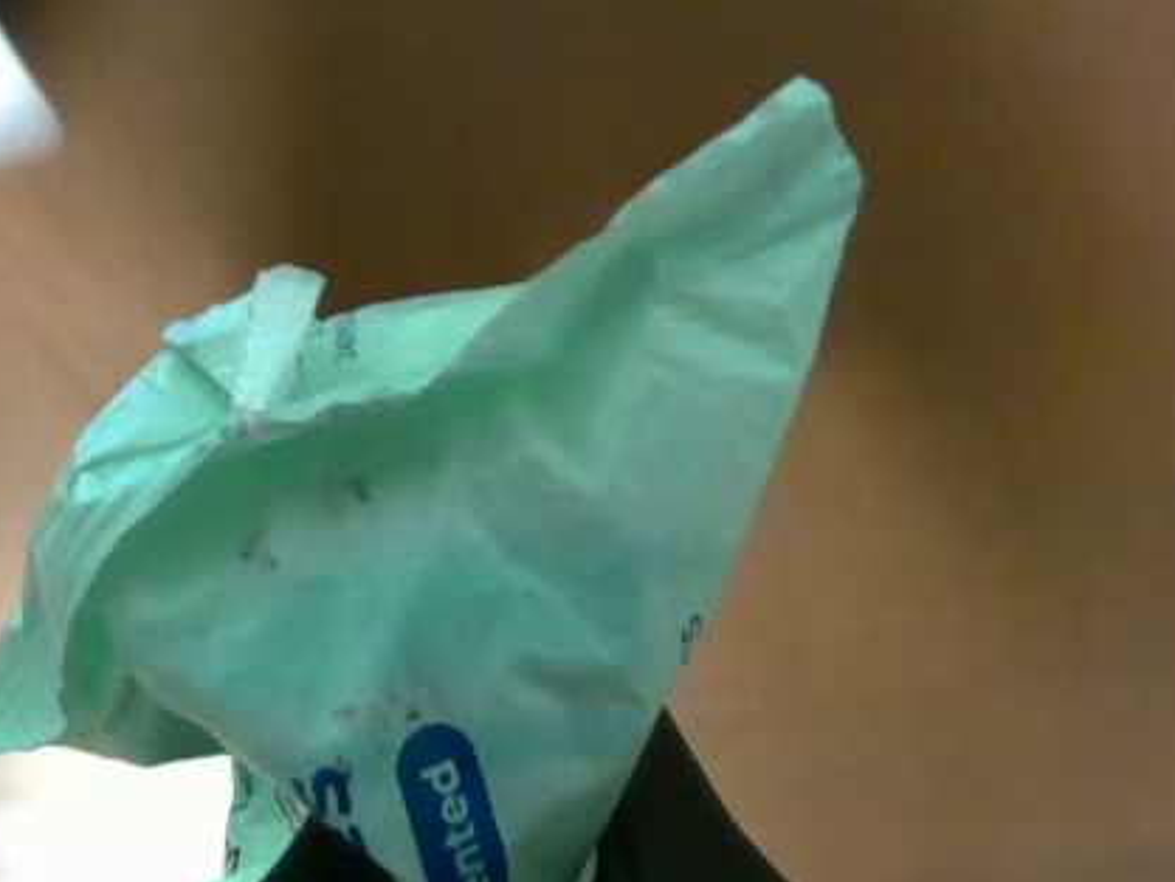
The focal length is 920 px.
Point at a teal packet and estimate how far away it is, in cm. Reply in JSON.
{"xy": [393, 522], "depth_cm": 7.4}
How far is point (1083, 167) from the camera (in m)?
0.176
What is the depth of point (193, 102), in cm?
14.8
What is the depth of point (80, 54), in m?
0.144
